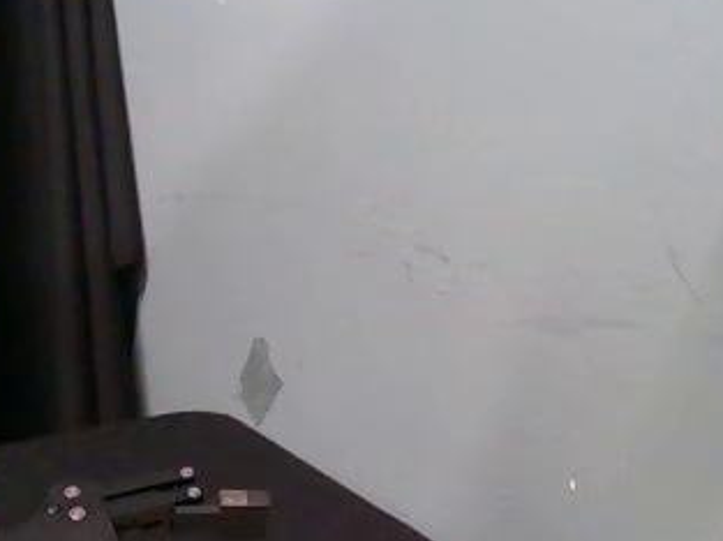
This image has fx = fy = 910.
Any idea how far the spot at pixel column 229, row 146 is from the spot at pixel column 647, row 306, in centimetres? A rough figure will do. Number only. 42
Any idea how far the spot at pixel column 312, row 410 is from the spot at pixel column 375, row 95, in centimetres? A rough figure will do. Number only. 25
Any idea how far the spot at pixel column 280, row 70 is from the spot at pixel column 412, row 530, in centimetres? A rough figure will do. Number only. 35
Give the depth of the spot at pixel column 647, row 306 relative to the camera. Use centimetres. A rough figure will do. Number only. 46
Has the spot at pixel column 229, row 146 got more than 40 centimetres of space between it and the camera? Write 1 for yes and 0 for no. 1
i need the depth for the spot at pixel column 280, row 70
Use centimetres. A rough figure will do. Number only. 70
